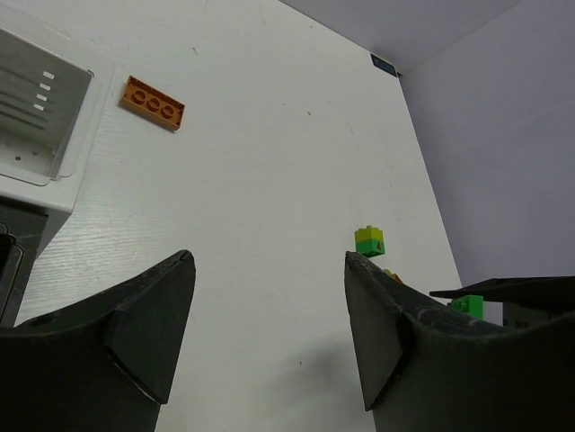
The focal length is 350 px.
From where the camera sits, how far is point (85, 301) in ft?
0.298

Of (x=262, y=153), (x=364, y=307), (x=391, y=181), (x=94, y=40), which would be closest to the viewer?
(x=364, y=307)

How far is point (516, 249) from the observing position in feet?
2.468

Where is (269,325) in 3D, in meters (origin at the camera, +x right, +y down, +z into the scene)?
(-0.012, 0.122, 0.407)

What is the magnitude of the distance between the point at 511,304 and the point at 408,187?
444mm

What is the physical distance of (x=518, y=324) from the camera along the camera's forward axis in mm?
314

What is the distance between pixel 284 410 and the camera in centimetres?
38.8

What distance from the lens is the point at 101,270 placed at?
0.306 meters

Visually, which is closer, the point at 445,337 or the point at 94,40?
the point at 445,337

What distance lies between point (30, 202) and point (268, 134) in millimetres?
358

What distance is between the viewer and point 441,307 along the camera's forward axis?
0.087 m

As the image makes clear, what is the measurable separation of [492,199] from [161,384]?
852 mm

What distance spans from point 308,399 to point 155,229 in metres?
0.264

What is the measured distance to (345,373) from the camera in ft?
1.528

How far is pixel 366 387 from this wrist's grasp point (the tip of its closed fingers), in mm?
62

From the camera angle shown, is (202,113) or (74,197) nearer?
(74,197)

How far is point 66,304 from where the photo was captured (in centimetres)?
28.2

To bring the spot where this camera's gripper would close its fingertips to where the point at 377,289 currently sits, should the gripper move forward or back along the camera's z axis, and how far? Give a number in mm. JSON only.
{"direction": "back", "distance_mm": 50}

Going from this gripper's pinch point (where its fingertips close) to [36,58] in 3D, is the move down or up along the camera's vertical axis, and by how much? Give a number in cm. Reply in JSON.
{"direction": "up", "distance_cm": 11.0}

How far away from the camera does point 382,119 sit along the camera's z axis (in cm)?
74.6

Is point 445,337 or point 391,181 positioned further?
point 391,181

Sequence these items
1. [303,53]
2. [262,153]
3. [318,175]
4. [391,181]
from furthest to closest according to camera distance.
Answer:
1. [391,181]
2. [303,53]
3. [318,175]
4. [262,153]

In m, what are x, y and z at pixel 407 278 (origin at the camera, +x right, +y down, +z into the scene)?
(0.228, 0.106, 0.634)

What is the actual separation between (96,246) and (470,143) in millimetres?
814

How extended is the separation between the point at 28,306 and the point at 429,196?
0.762m

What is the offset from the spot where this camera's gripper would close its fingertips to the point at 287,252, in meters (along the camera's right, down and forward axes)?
(0.014, 0.026, 0.308)

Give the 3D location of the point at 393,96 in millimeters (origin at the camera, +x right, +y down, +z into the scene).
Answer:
(262, -286, 819)
